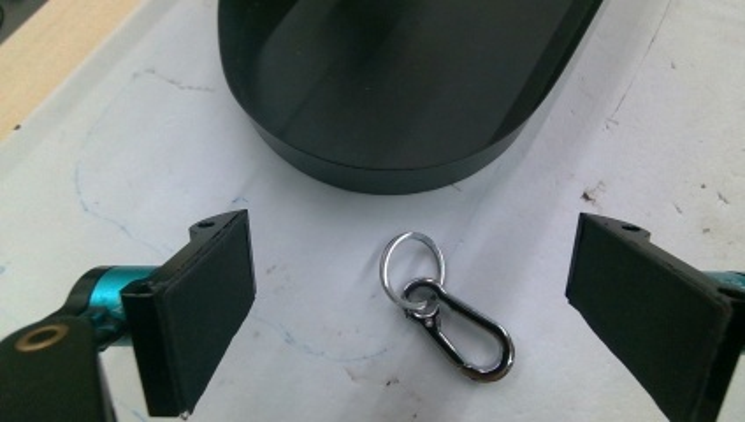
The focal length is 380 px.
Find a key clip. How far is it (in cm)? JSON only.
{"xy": [422, 310], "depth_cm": 15.1}
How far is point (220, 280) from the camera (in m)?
0.083
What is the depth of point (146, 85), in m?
0.187
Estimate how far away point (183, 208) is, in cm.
16.8
